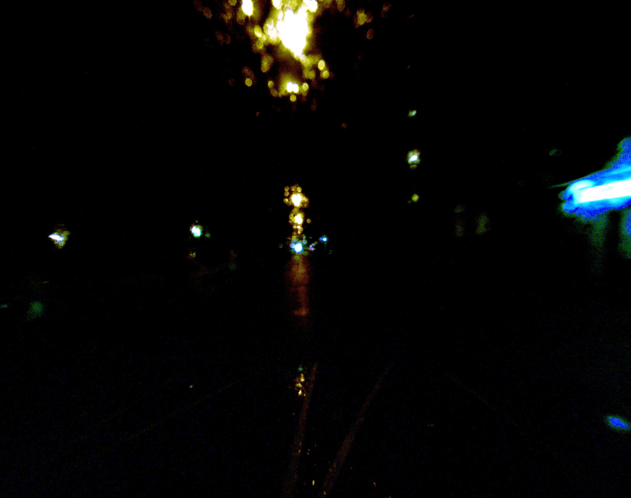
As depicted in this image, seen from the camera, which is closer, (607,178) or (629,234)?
(607,178)

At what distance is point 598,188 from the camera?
5.80 meters

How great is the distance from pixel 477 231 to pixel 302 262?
15.9 m

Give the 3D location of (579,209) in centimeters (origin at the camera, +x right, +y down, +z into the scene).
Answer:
(738, -118, 622)

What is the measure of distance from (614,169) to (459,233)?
718 cm

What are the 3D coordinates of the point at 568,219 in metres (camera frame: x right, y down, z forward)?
(7.38, -0.93, 6.49)

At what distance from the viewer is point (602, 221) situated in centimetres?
608

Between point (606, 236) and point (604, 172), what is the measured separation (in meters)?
2.44

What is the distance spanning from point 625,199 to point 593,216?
110 cm

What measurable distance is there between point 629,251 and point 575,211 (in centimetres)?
203

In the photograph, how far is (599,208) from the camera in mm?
5979

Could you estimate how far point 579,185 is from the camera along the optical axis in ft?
18.2

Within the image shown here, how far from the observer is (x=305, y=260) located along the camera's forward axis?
83.6ft

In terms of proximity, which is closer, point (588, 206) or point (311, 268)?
point (588, 206)

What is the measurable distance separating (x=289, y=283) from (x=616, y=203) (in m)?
10.1

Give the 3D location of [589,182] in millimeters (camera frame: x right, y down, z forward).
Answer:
(6444, -1643, 5244)

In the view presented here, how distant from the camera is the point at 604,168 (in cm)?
580

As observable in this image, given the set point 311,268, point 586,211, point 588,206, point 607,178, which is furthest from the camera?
point 311,268

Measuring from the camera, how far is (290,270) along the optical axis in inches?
634

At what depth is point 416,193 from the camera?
15.3m

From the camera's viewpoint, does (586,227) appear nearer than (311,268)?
Yes

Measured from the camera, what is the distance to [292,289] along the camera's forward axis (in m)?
8.87

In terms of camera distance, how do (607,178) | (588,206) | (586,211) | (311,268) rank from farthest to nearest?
(311,268) > (586,211) > (588,206) > (607,178)
